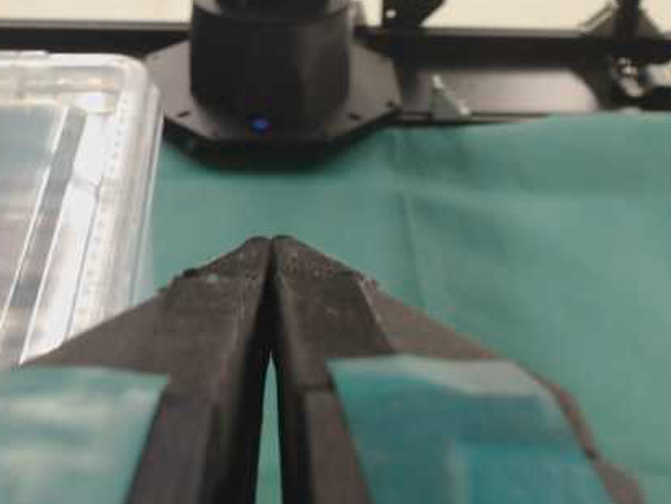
Quick one: the spot at [300, 90] nearer the lens than the spot at [663, 76]? Return a boolean.
Answer:
true
Relative to the camera, is the spot at [635, 298] farther off than the spot at [567, 43]? Return a boolean.
Answer:
false
depth from camera for the spot at [653, 175]
Answer:
787 millimeters
